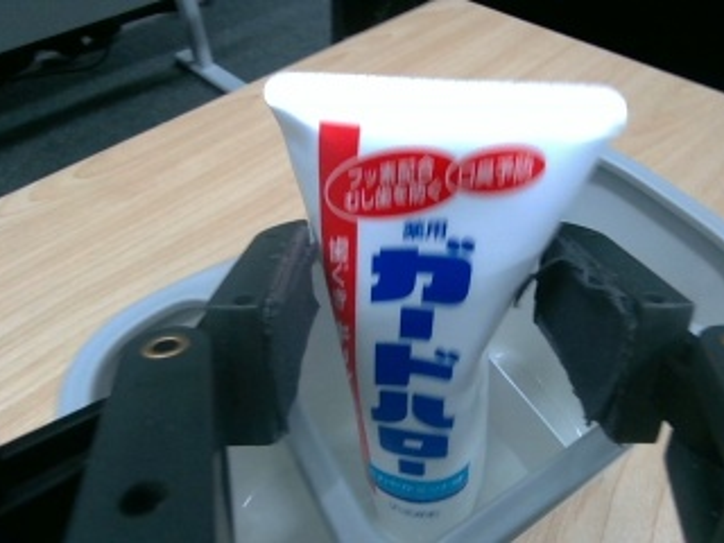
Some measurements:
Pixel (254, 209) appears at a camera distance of 11.6 inches.
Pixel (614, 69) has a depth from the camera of 15.1 inches.
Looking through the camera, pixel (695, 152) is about 12.3 inches away.
